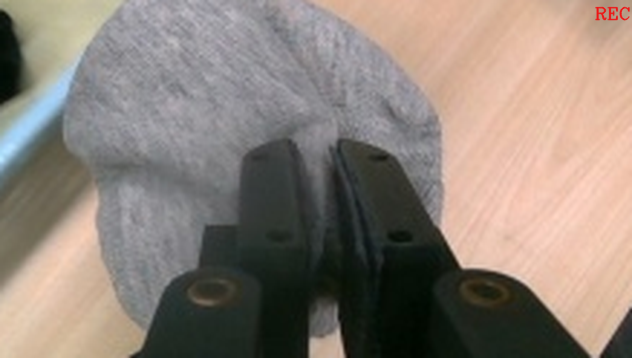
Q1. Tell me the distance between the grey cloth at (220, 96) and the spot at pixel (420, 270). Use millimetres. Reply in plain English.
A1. As the crow flies, the grey cloth at (220, 96) to the spot at pixel (420, 270) is 45 mm.

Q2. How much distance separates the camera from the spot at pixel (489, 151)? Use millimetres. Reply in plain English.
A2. The estimated depth of the spot at pixel (489, 151) from the camera is 288 mm.

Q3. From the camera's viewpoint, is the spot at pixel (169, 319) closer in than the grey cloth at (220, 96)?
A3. Yes

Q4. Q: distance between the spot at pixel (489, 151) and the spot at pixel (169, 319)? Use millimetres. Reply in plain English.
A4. Taking depth into account, the spot at pixel (489, 151) and the spot at pixel (169, 319) are 243 mm apart.

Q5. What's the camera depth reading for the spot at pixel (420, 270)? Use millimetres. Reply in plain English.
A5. Measured from the camera, the spot at pixel (420, 270) is 80 mm away.

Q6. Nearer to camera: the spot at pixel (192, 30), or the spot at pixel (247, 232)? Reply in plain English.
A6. Of the spot at pixel (192, 30) and the spot at pixel (247, 232), the lower depth value goes to the spot at pixel (247, 232).

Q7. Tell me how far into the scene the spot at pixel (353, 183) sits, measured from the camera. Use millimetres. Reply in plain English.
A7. The z-distance from the camera to the spot at pixel (353, 183) is 95 mm.

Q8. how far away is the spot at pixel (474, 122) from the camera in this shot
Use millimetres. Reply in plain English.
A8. From the lens, the spot at pixel (474, 122) is about 287 mm away.

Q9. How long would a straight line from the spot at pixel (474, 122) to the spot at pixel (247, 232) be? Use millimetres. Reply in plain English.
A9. Measured point to point, the spot at pixel (474, 122) and the spot at pixel (247, 232) are 224 mm apart.

